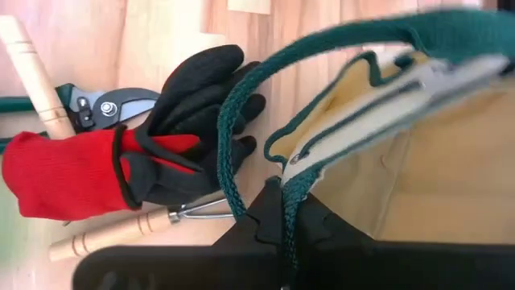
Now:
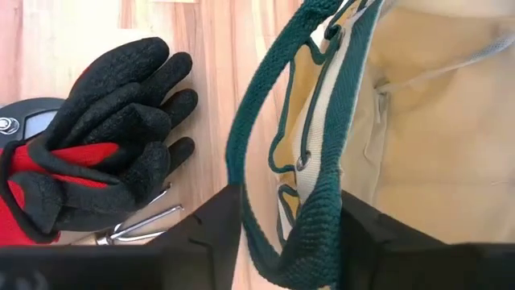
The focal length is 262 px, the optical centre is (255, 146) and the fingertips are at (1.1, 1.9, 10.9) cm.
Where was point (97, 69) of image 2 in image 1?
[185, 70]
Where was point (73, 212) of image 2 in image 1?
[158, 188]
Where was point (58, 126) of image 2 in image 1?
[155, 117]
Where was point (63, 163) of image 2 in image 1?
[160, 148]
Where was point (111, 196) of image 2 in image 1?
[194, 180]
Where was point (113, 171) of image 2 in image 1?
[195, 159]
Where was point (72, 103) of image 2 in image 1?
[165, 98]
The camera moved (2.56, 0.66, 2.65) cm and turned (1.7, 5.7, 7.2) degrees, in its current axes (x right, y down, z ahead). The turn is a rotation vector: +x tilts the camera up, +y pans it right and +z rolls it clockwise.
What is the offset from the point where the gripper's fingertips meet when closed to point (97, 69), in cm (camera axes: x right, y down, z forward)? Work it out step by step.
Match in image 1: (185, 70)
Lens distortion: small
Without the rotation = (185, 70) rotated by (-1.7, -5.7, -7.2) degrees = (148, 87)
Parallax in x = 148 - 97 = 51 px
Pixels from centre = 148 - 255 = -107 px
Depth = (focal length * move right - pixels from centre * move ahead) / parallax = (262 * 2.56 - (-107) * 2.65) / 51 = (670.72 - (-283.55)) / 51 = 954.27 / 51 = 18.7 cm
Right of the camera = (x - centre x) * depth / focal length = (97 - 255) * 18.7 / 262 = -11.3 cm
Down from the camera = (y - centre y) * depth / focal length = (69 - 146) * 18.7 / 262 = -5.5 cm
Offset = (right, down, depth) - fingertips = (-11.3, -5.5, 18.7) - (1.1, 1.9, 10.9) = (-12.4, -7.4, 7.8) cm
Is that point where the fingertips would close? no
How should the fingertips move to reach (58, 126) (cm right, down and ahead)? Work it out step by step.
Match in image 1: (155, 117)
Lens distortion: small
Without the rotation = (155, 117) rotated by (-1.7, -5.7, -7.2) degrees = (122, 139)
Parallax in x = 122 - 58 = 64 px
Pixels from centre = 122 - 255 = -133 px
Depth = (focal length * move right - pixels from centre * move ahead) / parallax = (262 * 2.56 - (-133) * 2.65) / 64 = (670.72 - (-352.45)) / 64 = 1023.17 / 64 = 16.0 cm
Right of the camera = (x - centre x) * depth / focal length = (58 - 255) * 16.0 / 262 = -12.0 cm
Down from the camera = (y - centre y) * depth / focal length = (126 - 146) * 16.0 / 262 = -1.2 cm
Offset = (right, down, depth) - fingertips = (-12.0, -1.2, 16.0) - (1.1, 1.9, 10.9) = (-13.1, -3.1, 5.1) cm
Is that point where the fingertips would close? no
